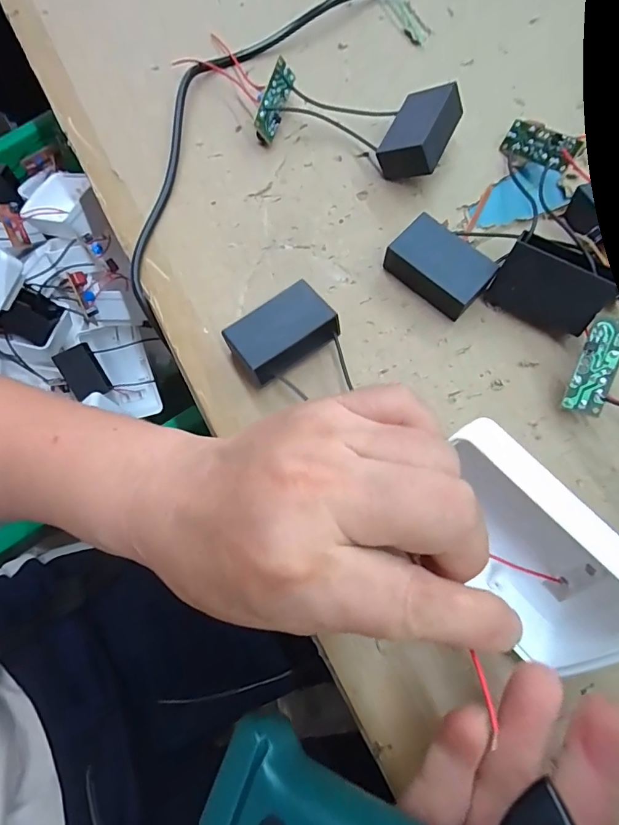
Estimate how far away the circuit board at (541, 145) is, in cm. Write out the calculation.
Opposite edges: (505, 135), (578, 153)
Real size ≈ 4.0 cm
Apparent size = √((578 - 505)² + (153 - 135)²) = 75 px
Focal length ≈ 450 px
Distance = focal length × real size / apparent size = 450 × 4.0 / 75 = 24.0 cm
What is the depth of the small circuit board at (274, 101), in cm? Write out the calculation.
Opposite edges: (287, 65), (259, 141)
Real size ≈ 4.7 cm
Apparent size = √((287 - 259)² + (141 - 65)²) = 81 px
Distance = focal length × real size / apparent size = 450 × 4.7 / 81 = 26.1 cm
